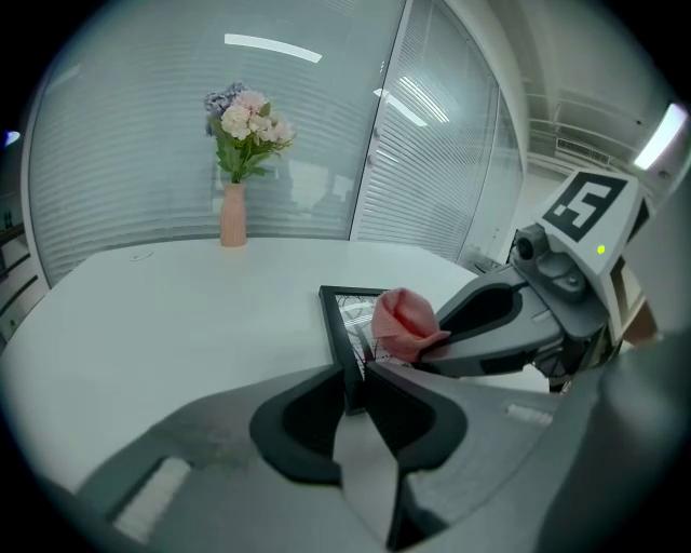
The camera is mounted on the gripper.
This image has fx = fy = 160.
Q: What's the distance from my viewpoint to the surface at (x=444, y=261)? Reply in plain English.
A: Around 60.4 cm.
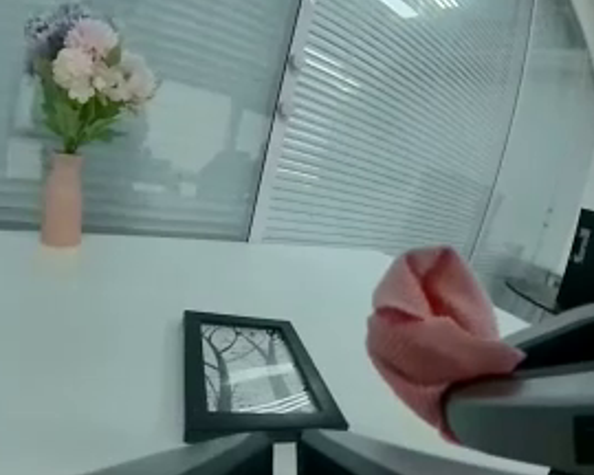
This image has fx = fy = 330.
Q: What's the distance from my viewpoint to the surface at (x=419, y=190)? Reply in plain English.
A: Around 95.9 cm.
